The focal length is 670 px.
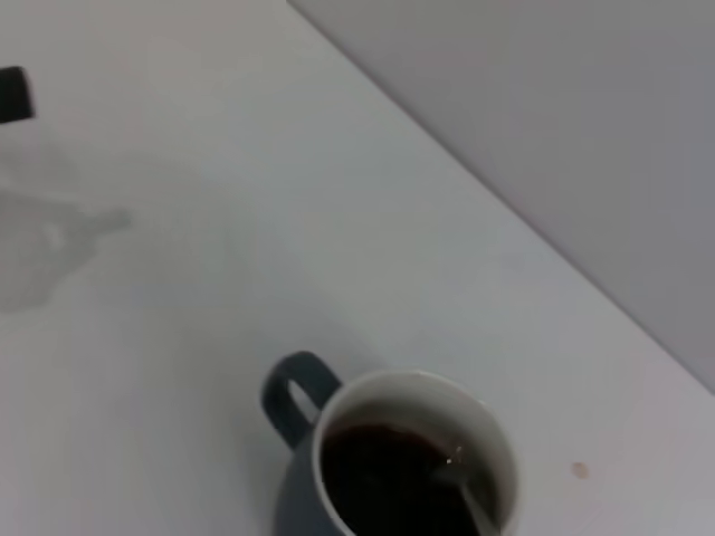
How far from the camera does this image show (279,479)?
1.031 feet

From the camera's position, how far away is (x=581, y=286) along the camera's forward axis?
438 millimetres

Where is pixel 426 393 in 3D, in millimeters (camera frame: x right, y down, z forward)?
(25, 50, 273)

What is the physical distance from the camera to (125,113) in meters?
0.449

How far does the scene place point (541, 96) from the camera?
15.95 inches

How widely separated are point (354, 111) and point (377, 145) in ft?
0.127

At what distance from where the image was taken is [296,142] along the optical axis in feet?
1.534

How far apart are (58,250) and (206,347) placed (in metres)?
0.099

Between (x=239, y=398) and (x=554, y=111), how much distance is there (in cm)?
24.3

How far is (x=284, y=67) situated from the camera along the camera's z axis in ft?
1.709

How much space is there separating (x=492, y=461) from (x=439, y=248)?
18.9cm

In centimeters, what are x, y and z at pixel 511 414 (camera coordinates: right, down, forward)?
(7.9, 7.8, 36.5)

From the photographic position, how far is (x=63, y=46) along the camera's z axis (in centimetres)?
47.9

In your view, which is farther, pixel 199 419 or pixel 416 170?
pixel 416 170

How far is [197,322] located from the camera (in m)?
0.358

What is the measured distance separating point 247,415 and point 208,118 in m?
0.225

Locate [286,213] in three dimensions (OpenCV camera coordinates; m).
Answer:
(-0.049, -0.035, 0.423)

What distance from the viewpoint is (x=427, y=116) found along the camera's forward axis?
19.63 inches

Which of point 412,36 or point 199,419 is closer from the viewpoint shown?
point 199,419

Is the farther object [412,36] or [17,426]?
[412,36]

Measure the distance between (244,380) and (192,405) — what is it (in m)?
0.028
